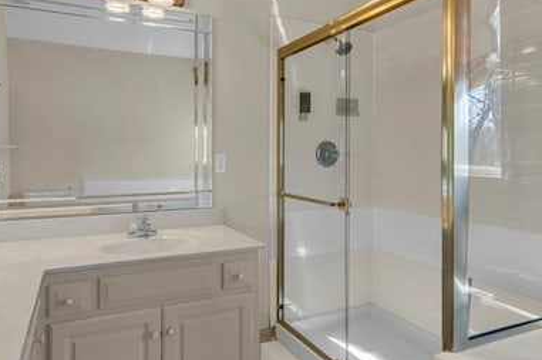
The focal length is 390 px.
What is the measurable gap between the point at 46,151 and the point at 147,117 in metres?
0.54

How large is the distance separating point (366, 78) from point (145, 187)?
1.52 meters

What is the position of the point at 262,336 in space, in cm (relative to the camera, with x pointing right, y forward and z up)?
(-7, 247, -96)

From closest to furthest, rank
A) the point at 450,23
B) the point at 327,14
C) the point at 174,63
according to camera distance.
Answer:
the point at 450,23 < the point at 174,63 < the point at 327,14

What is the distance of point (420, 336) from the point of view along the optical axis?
95.5 inches

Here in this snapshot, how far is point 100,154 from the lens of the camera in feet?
6.42

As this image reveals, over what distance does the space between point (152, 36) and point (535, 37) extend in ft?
5.95

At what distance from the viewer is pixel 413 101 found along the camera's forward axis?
7.75ft

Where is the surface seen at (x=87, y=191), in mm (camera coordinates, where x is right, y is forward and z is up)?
(-948, 1916, -57)

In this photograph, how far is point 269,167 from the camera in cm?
243

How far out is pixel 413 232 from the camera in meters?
2.48

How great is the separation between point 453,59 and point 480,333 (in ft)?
3.19

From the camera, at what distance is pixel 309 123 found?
96.4 inches

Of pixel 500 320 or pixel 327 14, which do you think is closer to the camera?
pixel 500 320

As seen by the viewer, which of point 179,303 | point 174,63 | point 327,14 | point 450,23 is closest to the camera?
point 450,23

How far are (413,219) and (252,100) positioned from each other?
1.22 meters

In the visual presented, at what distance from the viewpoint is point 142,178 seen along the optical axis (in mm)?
2073

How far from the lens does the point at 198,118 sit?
2.20 m

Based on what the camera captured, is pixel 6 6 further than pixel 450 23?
Yes

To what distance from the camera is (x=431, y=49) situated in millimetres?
2183

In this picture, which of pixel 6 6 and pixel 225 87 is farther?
pixel 225 87

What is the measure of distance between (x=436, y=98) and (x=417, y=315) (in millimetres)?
1267

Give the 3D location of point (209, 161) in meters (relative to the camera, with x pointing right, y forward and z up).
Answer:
(-0.36, 2.22, 0.11)
